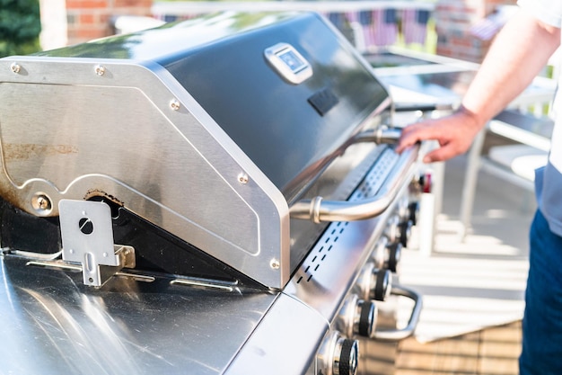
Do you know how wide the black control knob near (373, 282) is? 0.06 m
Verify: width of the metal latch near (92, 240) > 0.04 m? yes
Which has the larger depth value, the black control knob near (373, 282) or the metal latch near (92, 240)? the black control knob
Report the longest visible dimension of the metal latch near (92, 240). 0.13 m
